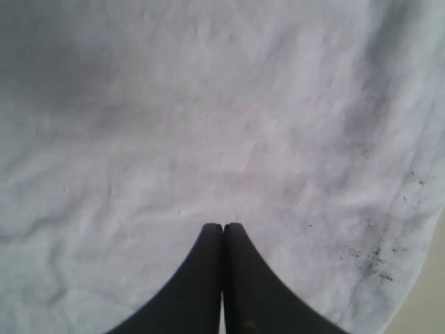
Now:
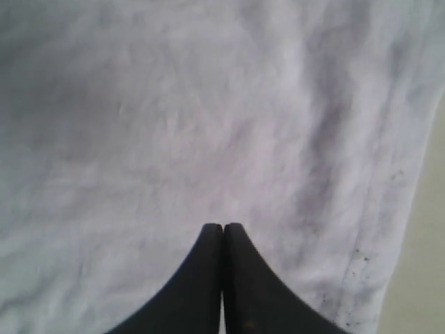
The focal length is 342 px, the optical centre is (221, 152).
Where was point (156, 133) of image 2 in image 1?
[186, 44]
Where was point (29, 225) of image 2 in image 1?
[55, 145]
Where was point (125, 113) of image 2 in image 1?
[151, 19]
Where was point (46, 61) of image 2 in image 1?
out of view
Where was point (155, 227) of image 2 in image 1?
[185, 148]
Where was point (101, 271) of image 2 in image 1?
[131, 192]
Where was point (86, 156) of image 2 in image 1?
[110, 70]
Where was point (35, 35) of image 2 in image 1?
out of view
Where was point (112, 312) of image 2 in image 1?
[142, 232]
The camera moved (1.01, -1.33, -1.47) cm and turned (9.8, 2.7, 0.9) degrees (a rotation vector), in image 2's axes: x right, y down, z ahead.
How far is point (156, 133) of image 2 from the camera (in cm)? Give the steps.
Match in image 1: (186, 44)
Lens distortion: small
With the camera's turn undone = (186, 44) rotated by (-9.8, -2.7, -0.9) degrees = (170, 106)
Parallax in y = 106 − 133 = -27 px
Pixels from centre = 106 − 152 = -46 px
Depth = (focal length × move down − pixels from centre × move ahead) ÷ parallax = (342 × (-1.33) − (-46) × (-1.47)) ÷ (-27) = (-454.86 − 67.62) ÷ (-27) = -522.48 ÷ (-27) = 19.4 cm
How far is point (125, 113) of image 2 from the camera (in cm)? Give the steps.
Match in image 1: (151, 19)
Lens distortion: small
With the camera's turn undone = (151, 19) rotated by (-9.8, -2.7, -0.9) degrees = (136, 83)
Parallax in y = 83 − 113 = -30 px
Pixels from centre = 83 − 152 = -69 px
Depth = (focal length × move down − pixels from centre × move ahead) ÷ parallax = (342 × (-1.33) − (-69) × (-1.47)) ÷ (-30) = (-454.86 − 101.43) ÷ (-30) = -556.29 ÷ (-30) = 18.5 cm
